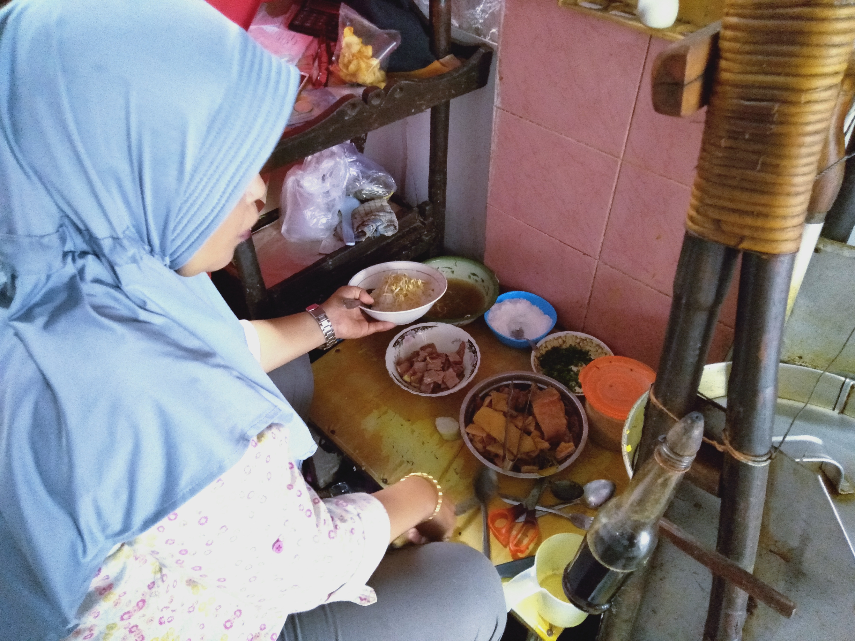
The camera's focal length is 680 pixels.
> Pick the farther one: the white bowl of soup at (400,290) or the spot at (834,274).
white bowl of soup at (400,290)
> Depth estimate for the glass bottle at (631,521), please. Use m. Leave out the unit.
0.705
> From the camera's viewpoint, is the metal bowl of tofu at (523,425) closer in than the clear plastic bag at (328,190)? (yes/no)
Yes.
